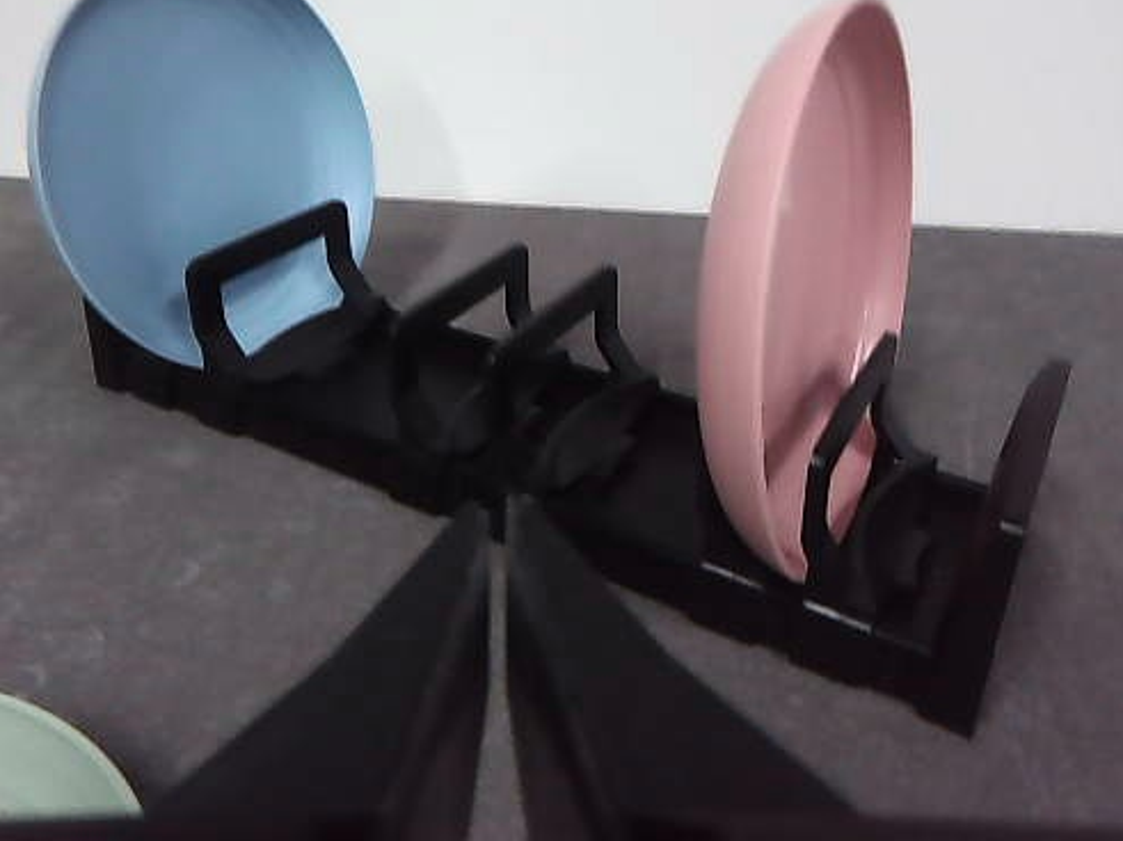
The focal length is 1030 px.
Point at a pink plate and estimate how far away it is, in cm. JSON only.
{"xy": [806, 252], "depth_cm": 40.0}
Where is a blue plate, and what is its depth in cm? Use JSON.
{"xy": [195, 110], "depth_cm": 50.7}
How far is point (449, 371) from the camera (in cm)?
51.6
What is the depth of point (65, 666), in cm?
34.2
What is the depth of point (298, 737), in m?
0.076
